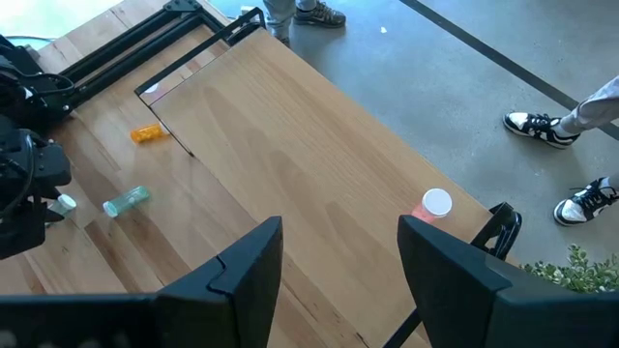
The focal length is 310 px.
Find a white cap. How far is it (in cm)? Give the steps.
Position in the image: (437, 198)
Edges: (427, 191), (447, 212)
Apparent size = √((447 − 427)² + (212 − 191)²) = 29 px
Real size ≈ 2.6 cm
Depth = focal length × real size / apparent size = 310 × 2.6 / 29 = 27.8 cm
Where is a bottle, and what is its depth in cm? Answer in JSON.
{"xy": [130, 198], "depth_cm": 50.3}
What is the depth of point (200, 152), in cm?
38.2
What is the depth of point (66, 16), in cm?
70.9
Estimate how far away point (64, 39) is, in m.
0.638
